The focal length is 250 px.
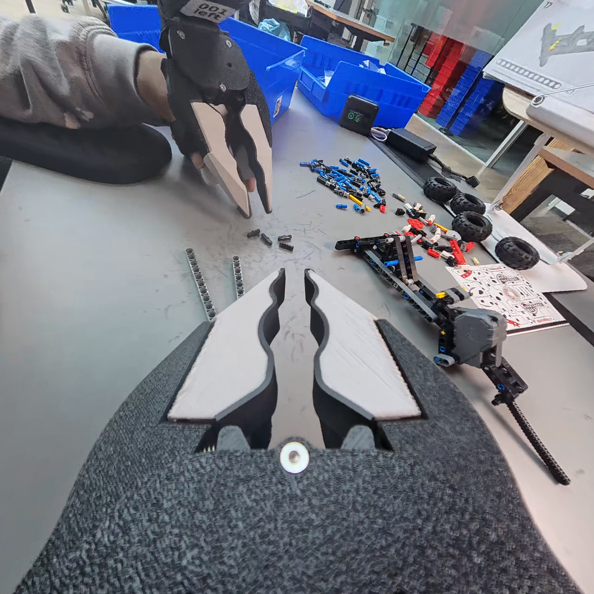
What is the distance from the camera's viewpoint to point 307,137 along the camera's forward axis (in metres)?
0.493

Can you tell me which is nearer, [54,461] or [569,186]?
[54,461]

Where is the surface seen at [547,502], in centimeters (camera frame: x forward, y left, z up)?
(17.8, -17.9, -14.7)

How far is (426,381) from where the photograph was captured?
72 mm

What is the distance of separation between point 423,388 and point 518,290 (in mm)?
379

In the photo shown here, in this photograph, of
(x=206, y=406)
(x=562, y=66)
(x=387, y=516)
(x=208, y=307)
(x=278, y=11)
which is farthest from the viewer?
(x=278, y=11)

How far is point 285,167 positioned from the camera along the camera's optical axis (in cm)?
39.1

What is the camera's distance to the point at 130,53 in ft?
0.759

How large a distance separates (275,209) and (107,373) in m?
0.242

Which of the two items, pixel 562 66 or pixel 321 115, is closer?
pixel 562 66

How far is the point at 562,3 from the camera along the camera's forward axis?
0.329m

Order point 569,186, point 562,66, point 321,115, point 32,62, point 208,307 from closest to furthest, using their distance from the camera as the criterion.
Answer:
point 208,307, point 32,62, point 562,66, point 321,115, point 569,186

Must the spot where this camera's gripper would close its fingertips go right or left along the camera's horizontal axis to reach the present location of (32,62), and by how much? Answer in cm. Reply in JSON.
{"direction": "left", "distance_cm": 24.0}

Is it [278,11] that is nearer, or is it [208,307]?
[208,307]

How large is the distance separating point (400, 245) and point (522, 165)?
0.318m

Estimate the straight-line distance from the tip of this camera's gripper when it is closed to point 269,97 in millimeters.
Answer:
382

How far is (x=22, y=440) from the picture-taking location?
13.0 cm

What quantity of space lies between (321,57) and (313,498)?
3.008ft

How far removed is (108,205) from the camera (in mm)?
246

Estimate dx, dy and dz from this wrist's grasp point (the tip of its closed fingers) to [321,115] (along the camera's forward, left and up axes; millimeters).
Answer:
(452, -60, 427)

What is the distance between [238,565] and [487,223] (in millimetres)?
484

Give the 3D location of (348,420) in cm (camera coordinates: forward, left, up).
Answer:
(6.8, -1.4, -3.4)

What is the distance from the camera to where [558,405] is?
0.236 meters

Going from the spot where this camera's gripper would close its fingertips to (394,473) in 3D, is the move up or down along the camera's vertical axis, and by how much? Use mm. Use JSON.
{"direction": "down", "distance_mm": 49}

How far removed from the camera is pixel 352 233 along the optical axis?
1.074 ft

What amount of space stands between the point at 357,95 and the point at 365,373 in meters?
0.676

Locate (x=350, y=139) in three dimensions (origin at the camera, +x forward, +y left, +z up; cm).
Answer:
(54.9, -11.9, 34.8)
